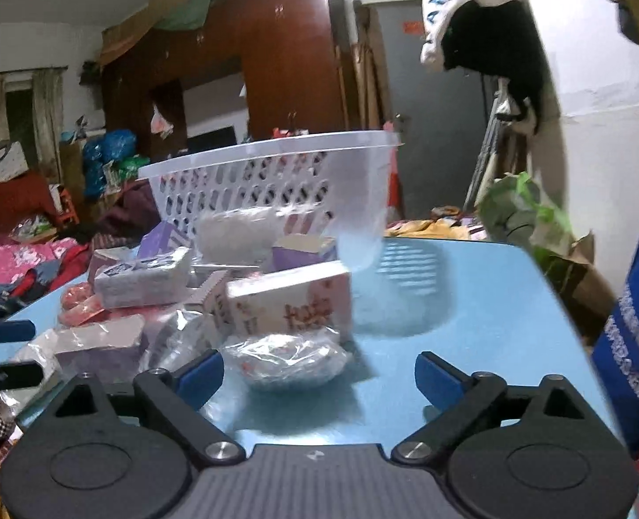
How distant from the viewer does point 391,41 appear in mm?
2172

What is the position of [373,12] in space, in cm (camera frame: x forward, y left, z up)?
(219.9, -45.9, 214.0)

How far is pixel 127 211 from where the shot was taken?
1.034m

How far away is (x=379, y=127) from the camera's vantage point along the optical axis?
2.505 m

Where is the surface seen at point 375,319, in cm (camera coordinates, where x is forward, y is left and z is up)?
(23.6, -4.1, -4.4)

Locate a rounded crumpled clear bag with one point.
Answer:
(286, 360)

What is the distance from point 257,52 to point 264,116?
1.825 ft

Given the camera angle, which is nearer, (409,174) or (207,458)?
(207,458)

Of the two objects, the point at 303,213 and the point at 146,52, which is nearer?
the point at 303,213

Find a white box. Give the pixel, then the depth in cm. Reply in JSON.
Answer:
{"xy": [293, 304], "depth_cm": 16.6}

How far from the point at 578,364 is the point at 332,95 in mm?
2411

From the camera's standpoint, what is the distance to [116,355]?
0.465ft

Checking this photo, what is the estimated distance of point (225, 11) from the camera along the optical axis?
212.6cm

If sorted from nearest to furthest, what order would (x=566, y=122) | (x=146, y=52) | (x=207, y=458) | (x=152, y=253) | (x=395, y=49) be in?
1. (x=207, y=458)
2. (x=152, y=253)
3. (x=566, y=122)
4. (x=395, y=49)
5. (x=146, y=52)

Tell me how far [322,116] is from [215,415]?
2411 millimetres

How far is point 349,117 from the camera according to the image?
230.3 cm

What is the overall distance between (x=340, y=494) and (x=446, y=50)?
1246 mm

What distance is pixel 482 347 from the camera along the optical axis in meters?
0.188

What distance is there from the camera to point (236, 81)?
2.810m
